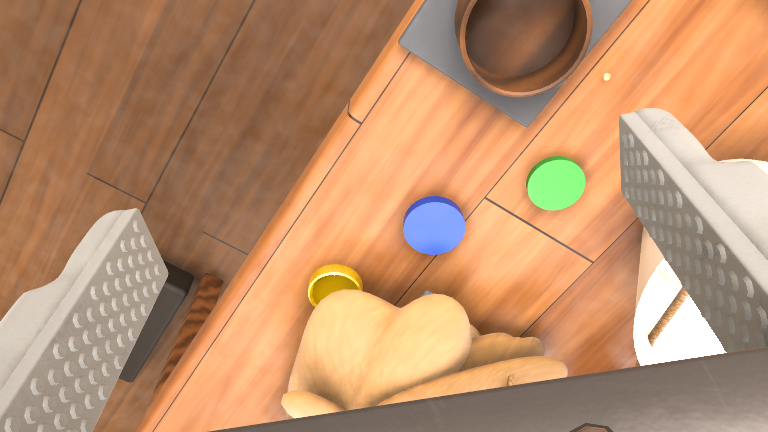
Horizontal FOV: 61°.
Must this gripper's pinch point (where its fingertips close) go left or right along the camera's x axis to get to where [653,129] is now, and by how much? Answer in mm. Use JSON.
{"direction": "right", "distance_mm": 56}

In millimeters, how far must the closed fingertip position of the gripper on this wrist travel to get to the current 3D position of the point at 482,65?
420

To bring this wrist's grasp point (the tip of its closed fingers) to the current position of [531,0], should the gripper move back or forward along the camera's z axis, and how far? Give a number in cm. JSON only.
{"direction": "forward", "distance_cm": 36.6}

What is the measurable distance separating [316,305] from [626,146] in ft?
1.85

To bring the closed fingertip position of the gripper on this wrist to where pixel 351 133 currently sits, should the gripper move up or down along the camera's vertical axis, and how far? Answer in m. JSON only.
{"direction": "up", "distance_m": 0.071}

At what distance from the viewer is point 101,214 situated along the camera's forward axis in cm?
149.5

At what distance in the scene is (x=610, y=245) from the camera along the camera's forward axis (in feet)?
2.15

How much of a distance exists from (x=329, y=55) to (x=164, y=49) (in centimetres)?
32.9

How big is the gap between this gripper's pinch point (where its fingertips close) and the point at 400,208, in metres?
0.48

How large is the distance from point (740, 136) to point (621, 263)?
0.16 metres

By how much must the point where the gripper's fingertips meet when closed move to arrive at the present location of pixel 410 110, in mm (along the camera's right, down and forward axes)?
(25, -90, 430)

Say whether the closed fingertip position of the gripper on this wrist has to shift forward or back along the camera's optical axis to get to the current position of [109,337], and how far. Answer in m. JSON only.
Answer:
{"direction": "back", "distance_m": 0.021}

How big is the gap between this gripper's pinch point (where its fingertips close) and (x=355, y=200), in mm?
478

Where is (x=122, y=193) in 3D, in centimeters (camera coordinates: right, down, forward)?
(-58.9, -5.1, 146.6)

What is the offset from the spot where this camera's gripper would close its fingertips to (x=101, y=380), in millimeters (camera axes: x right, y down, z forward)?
(-53, 36, -27)

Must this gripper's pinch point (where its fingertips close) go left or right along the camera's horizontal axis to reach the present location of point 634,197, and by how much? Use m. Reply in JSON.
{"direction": "right", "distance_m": 0.056}

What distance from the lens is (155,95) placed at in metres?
1.35

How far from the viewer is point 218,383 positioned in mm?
755

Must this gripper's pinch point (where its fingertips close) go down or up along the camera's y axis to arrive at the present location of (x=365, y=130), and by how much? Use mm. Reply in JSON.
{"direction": "up", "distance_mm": 74}

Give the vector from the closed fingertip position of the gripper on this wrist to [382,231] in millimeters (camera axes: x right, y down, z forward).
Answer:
(0, 19, 495)
